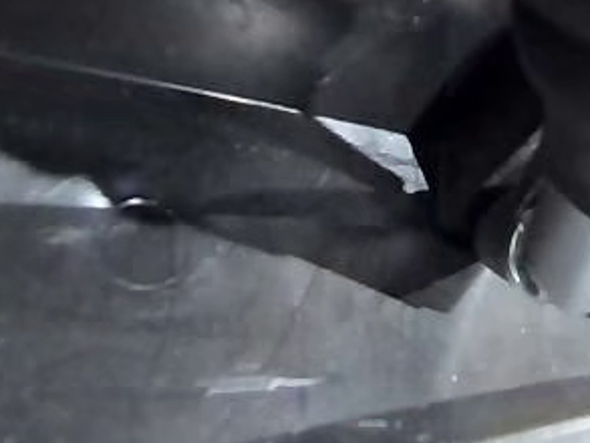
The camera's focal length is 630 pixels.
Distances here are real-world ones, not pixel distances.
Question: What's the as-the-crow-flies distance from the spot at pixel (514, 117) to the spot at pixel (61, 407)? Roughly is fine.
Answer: About 9 centimeters.

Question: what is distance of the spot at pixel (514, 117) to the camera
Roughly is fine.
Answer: About 11 centimeters.

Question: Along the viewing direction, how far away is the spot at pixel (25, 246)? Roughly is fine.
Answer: About 10 centimeters.

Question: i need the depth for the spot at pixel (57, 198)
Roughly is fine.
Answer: About 11 centimeters.

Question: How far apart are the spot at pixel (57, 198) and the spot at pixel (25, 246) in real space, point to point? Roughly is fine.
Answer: About 1 centimeter.

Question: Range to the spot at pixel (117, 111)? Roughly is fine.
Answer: About 13 centimeters.

